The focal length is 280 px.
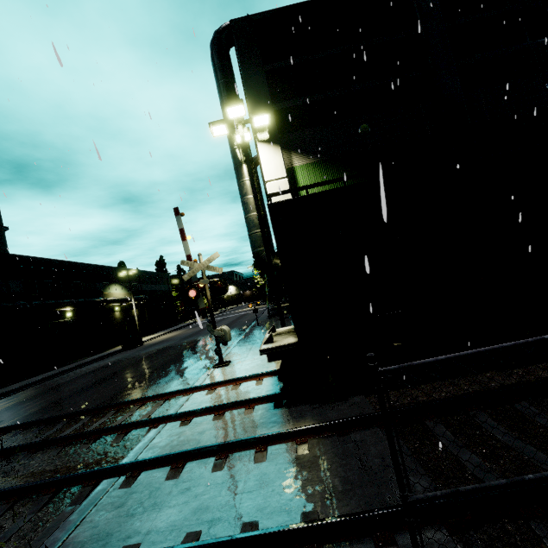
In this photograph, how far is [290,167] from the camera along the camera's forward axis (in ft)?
39.7

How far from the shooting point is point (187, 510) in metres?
3.95

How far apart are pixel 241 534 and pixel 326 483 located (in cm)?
136

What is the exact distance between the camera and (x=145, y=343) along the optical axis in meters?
35.1

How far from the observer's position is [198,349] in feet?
66.0

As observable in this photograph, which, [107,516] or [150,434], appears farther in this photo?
[150,434]

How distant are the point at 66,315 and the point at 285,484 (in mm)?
33698

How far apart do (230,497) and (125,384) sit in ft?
40.8

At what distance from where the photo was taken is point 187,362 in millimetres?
16440

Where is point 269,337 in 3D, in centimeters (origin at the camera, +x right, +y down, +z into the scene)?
(-12, 165, 718)

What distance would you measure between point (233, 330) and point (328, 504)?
2450cm

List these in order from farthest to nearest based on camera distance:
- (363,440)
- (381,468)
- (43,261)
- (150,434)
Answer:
(43,261), (150,434), (363,440), (381,468)

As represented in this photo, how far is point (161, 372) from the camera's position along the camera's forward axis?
15086 millimetres

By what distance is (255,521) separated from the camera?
11.5ft

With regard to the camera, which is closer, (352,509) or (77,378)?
(352,509)

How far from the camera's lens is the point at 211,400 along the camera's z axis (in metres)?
8.19

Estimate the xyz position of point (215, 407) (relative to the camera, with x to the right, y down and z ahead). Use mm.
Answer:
(-1521, 3448, 7132)

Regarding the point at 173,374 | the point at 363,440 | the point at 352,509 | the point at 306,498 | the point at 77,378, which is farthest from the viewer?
the point at 77,378

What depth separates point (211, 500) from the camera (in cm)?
403

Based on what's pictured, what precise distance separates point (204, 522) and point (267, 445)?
1631mm

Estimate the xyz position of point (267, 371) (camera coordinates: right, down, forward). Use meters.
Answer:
(-0.21, 3.22, 9.14)

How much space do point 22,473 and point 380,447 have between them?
8.23 metres
